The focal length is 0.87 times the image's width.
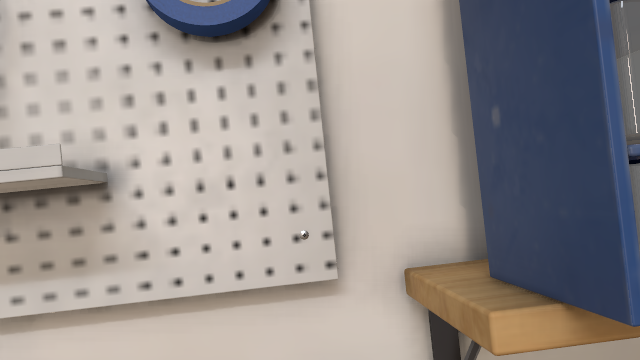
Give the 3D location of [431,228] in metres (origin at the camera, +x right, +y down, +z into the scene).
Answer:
(0.100, 0.043, 0.498)

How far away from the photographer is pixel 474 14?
37.7 cm

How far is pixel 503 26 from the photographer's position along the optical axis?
1.098ft

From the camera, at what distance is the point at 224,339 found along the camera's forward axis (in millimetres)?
480

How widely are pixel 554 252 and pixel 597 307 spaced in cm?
4.2

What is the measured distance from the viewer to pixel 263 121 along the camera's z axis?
1.534 feet

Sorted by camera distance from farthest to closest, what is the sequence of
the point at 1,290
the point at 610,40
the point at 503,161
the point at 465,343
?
the point at 465,343 > the point at 1,290 > the point at 503,161 > the point at 610,40

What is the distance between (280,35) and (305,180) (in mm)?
125

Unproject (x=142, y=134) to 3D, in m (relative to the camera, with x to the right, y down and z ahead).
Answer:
(-0.146, -0.037, 0.459)

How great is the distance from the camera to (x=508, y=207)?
354mm

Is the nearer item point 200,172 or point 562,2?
point 562,2

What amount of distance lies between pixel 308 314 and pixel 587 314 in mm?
246

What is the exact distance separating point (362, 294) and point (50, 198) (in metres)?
0.273

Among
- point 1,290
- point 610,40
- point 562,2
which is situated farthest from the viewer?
point 1,290

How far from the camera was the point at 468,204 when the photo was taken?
1.646ft

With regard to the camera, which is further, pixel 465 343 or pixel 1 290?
pixel 465 343

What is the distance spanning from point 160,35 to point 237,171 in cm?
13.0

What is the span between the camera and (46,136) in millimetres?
453

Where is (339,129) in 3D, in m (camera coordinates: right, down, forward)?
(0.017, -0.045, 0.495)

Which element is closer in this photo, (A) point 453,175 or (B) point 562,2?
(B) point 562,2

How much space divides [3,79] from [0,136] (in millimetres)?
46

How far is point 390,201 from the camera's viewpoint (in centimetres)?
49.6

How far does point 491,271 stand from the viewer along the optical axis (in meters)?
0.394
